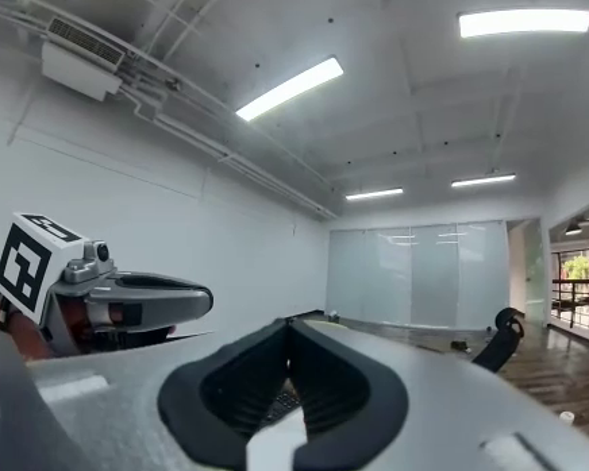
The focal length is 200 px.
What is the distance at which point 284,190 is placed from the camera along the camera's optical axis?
11.419 feet

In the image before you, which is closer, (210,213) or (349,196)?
(210,213)

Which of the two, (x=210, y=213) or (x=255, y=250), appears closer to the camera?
(x=210, y=213)

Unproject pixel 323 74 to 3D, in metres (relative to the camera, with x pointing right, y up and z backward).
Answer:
(0.223, 1.196, -1.254)

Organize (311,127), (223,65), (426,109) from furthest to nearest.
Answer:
(311,127)
(426,109)
(223,65)

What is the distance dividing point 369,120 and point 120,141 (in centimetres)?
335.9

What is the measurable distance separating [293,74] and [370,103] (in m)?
1.695

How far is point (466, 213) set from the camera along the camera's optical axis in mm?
3455

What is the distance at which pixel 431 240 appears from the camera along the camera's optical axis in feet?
12.512

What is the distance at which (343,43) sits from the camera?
159.8cm

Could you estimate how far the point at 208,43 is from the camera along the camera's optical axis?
154.6 cm

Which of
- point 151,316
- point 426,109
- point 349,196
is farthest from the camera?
point 349,196

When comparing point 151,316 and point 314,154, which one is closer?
point 151,316

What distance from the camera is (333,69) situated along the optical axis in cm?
120.0

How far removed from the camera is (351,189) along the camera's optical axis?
15.623 ft

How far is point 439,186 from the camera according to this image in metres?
3.845

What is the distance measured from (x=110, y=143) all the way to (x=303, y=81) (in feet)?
7.193

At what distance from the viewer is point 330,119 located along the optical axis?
287.4cm

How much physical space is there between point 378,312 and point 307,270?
1832 millimetres

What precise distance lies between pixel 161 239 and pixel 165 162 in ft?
3.217

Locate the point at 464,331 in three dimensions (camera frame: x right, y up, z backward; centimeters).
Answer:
(324.4, -188.4, -308.2)

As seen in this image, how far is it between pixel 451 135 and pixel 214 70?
3.800 meters

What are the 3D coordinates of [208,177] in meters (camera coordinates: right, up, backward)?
(-1.238, 0.831, -2.715)
